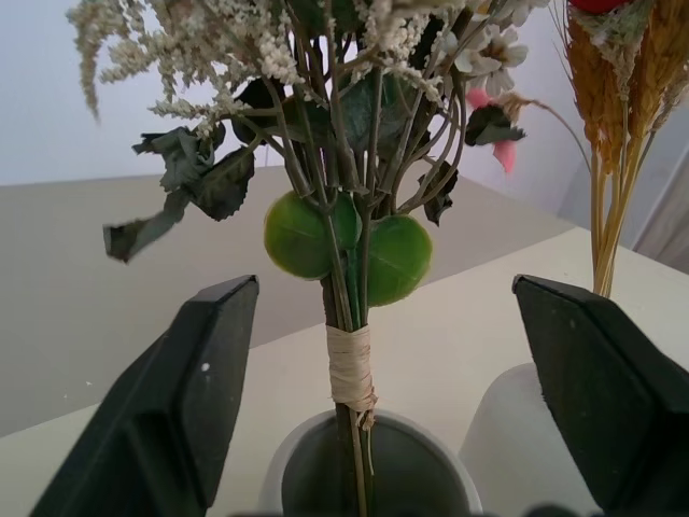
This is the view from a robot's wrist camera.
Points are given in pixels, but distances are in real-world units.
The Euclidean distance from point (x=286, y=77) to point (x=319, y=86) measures 0.9 cm.
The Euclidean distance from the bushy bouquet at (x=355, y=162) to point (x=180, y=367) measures 6.5 cm.
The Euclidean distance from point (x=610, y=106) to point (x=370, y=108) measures 9.4 cm.
